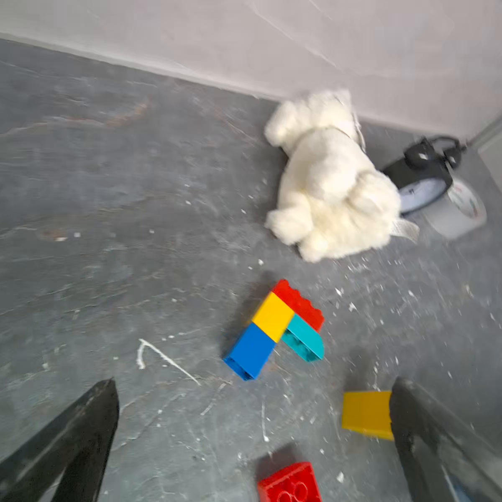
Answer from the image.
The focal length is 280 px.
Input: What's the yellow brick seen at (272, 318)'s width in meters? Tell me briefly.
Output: roughly 0.034 meters
